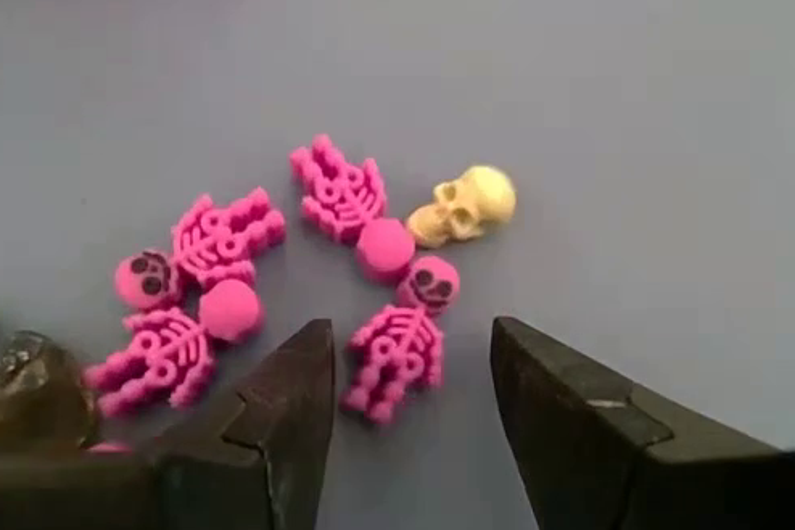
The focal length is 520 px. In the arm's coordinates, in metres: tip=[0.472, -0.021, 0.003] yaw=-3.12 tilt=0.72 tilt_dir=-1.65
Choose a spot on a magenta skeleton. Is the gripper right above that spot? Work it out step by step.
Magenta skeleton: at (396, 351)
Spot straight below the gripper: (410, 349)
Error right in the picture ≈ -0.004 m
Error up in the picture ≈ -0.002 m
Picture right, in the arm's axes = (cos(yaw), sin(yaw)) = (cos(-3.12), sin(-3.12)) = (-1.000, -0.022)
Picture up, in the arm's axes = (-sin(yaw), cos(yaw)) = (0.022, -1.000)
Move = error right × picture right + error up × picture up = -0.004 × (-1.000, -0.022) + (-0.002) × (0.022, -1.000) = (0.004, 0.002) m
Goal = tip + move = (0.472, -0.021) + (0.004, 0.002) = (0.476, -0.019) m
Distance to move = √(0.004² + 0.002²) = 0.004 m
Lined up (within 0.02 m)? 0.004 < 0.02, so yes
